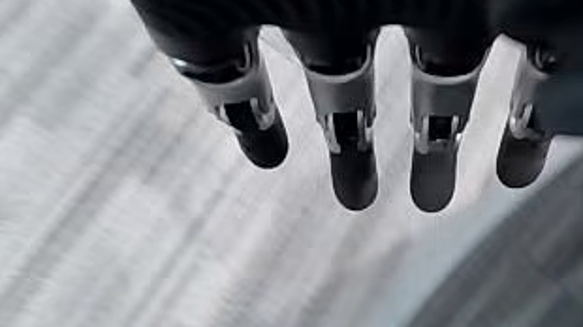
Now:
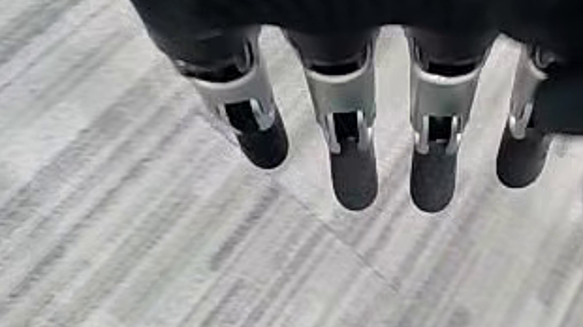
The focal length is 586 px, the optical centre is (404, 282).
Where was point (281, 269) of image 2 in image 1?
hidden
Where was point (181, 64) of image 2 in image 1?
on the gripper
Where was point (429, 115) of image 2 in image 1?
on the gripper
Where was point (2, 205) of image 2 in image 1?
out of view
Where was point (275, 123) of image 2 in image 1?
on the gripper
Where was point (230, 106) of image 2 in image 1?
on the gripper
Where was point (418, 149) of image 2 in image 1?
on the gripper
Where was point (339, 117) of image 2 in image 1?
on the gripper
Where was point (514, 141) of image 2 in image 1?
on the gripper
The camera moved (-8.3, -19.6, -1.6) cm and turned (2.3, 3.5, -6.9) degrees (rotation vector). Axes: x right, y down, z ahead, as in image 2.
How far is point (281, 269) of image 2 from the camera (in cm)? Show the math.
Match in image 1: hidden, so can't triangulate
Estimated depth ≈ 63.0 cm
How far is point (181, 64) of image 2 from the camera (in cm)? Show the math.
Match in image 1: it moves with the camera, so can't triangulate
Estimated depth ≈ 11.0 cm
